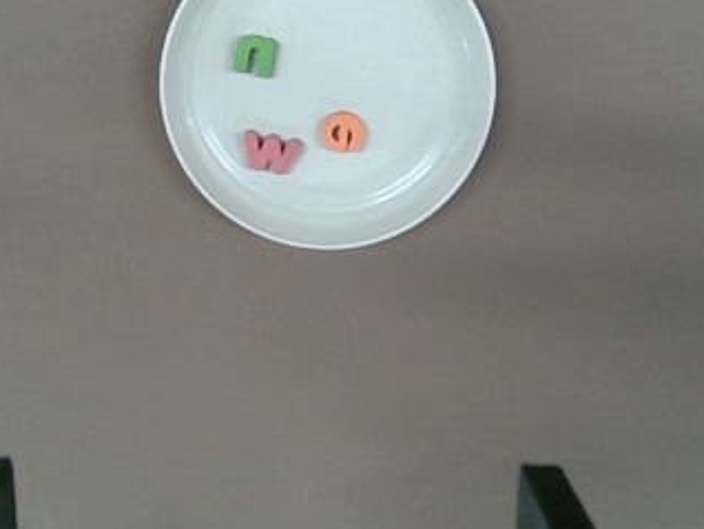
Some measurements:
[request] Depth to the surface at [131, 512], please.
(a) 64.6 centimetres
(b) 101.3 centimetres
[reply] (a) 64.6 centimetres
[request] I want to know how far the surface at [536, 445] is from the camera.
(a) 23.1 centimetres
(b) 37.9 centimetres
(c) 62.3 centimetres
(d) 14.1 centimetres
[reply] (c) 62.3 centimetres
[request] Say the depth of the surface at [532, 525].
(a) 5.1 centimetres
(b) 14.4 centimetres
(c) 8.6 centimetres
(d) 24.0 centimetres
[reply] (b) 14.4 centimetres
